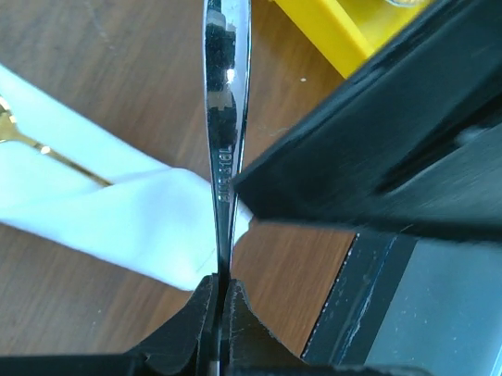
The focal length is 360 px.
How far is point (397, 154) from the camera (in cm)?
8.2
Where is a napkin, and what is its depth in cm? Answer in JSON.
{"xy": [147, 224], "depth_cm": 27.1}
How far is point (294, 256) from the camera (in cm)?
39.2
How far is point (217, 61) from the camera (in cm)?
11.5
